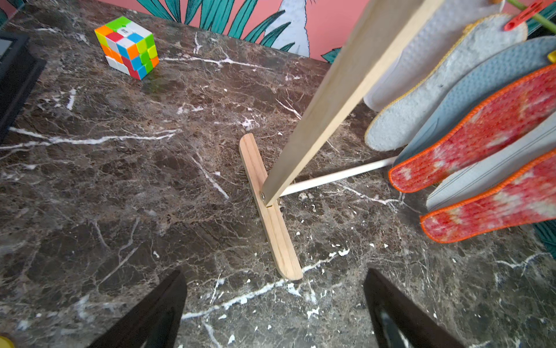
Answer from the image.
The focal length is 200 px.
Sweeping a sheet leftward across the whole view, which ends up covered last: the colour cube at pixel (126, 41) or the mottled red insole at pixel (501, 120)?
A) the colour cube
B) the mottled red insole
A) the colour cube
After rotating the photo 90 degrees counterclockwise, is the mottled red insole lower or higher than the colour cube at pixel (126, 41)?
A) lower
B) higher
B) higher
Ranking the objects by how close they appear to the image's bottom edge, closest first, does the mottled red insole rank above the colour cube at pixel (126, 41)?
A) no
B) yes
B) yes
